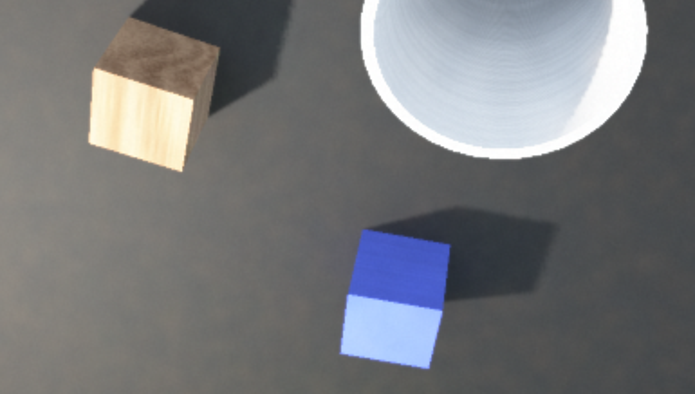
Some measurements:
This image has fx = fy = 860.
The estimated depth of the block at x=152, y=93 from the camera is 33cm.
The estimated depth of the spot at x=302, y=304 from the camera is 45cm.
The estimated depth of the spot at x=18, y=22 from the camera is 37cm.
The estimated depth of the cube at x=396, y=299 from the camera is 38cm.
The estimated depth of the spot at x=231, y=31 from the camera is 35cm.
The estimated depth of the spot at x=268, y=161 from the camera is 39cm.
